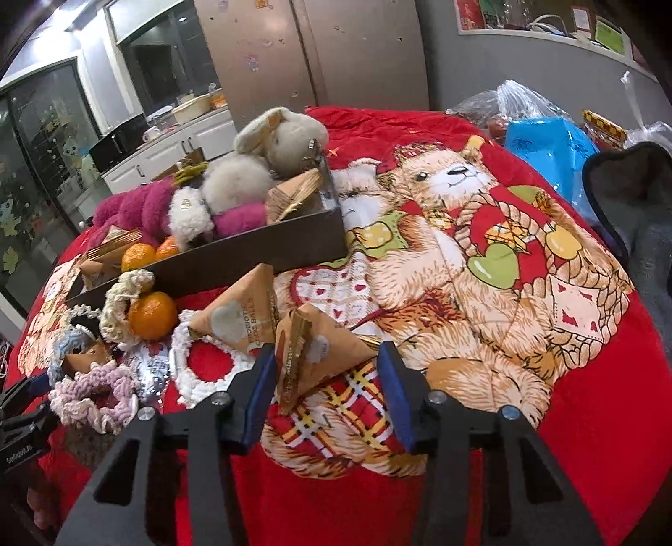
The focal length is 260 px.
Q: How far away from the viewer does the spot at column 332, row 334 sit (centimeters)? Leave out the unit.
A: 11.3
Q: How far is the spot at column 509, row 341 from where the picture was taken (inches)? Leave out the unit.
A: 4.3
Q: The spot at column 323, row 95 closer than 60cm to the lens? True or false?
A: false
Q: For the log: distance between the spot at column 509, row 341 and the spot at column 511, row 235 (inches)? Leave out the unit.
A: 3.2
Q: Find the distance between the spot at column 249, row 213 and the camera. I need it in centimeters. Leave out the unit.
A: 16.4
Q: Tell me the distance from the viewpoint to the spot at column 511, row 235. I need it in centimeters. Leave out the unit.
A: 14.7
